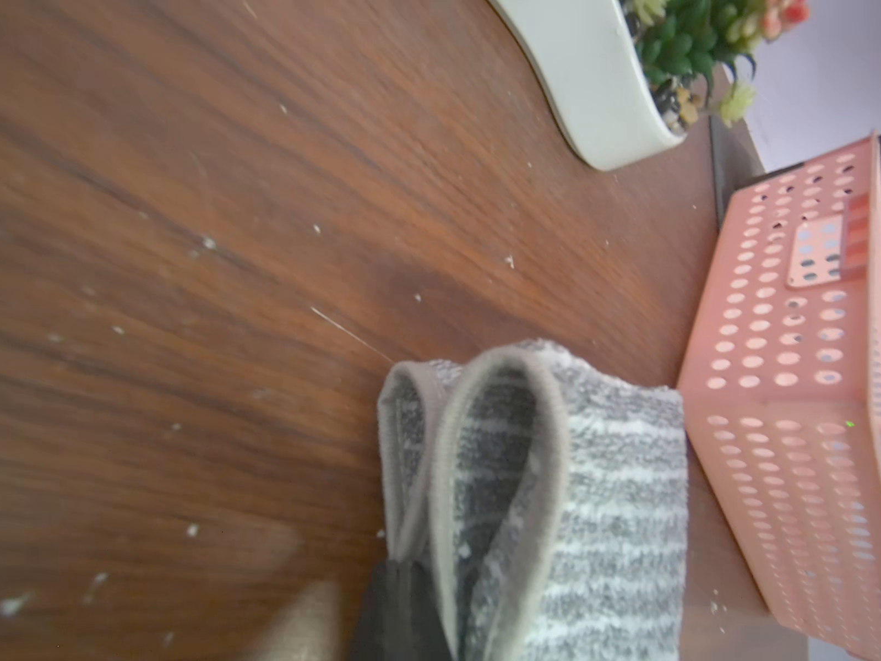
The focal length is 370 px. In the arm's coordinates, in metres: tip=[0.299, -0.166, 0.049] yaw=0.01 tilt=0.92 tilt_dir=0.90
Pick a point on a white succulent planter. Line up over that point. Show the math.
White succulent planter: pixel (572, 35)
Where the gripper would land: (348, 549)
Offset right in the picture ≈ 0.074 m
Offset up in the picture ≈ 0.185 m
Picture right, in the arm's axes = (cos(yaw), sin(yaw)) = (cos(0.01), sin(0.01)) = (1.000, 0.010)
Picture up, in the arm's axes = (-sin(yaw), cos(yaw)) = (-0.010, 1.000)
Move = offset right × picture right + offset up × picture up = 0.074 × (1.000, 0.010) + 0.185 × (-0.010, 1.000) = (0.072, 0.186) m
New position = tip + move = (0.299, -0.166) + (0.072, 0.186) = (0.371, 0.020) m
Distance to move = √(0.072² + 0.186²) = 0.199 m
Lined up before the move (within 0.02 m)? 0.199 ≥ 0.02, so no
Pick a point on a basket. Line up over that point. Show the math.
Basket: pixel (788, 386)
Where the gripper would land: (348, 549)
Offset right in the picture ≈ 0.220 m
Offset up in the picture ≈ 0.055 m
Picture right, in the arm's axes = (cos(yaw), sin(yaw)) = (cos(0.01), sin(0.01)) = (1.000, 0.010)
Picture up, in the arm's axes = (-sin(yaw), cos(yaw)) = (-0.010, 1.000)
Move = offset right × picture right + offset up × picture up = 0.220 × (1.000, 0.010) + 0.055 × (-0.010, 1.000) = (0.219, 0.057) m
New position = tip + move = (0.299, -0.166) + (0.219, 0.057) = (0.518, -0.109) m
Distance to move = √(0.219² + 0.057²) = 0.226 m
Lined up before the move (within 0.02 m)? 0.226 ≥ 0.02, so no
